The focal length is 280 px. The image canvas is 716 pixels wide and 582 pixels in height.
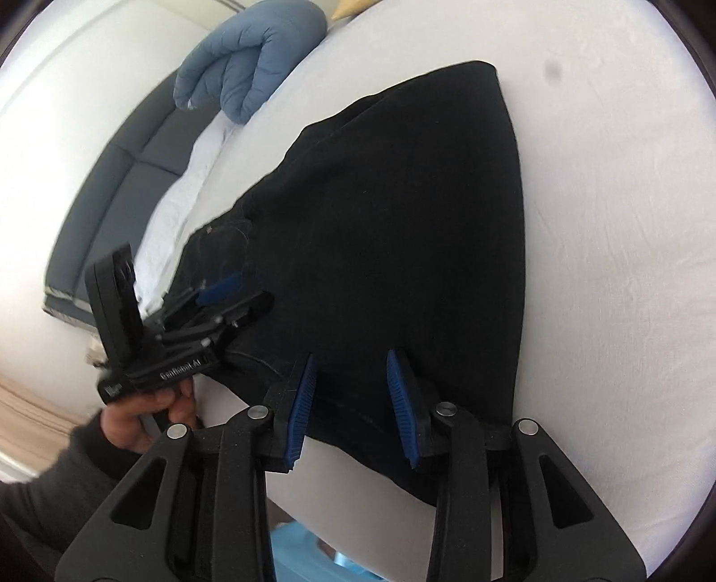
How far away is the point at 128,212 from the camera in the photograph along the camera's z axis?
47.58 inches

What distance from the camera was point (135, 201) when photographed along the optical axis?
124.3cm

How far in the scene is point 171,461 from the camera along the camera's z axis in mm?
51

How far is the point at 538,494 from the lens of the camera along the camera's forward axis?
0.140ft

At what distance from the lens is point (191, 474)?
5.4cm

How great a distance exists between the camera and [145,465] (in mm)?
48

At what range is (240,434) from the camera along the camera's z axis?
0.220ft

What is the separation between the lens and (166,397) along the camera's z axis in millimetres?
173

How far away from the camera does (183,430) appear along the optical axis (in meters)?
0.063
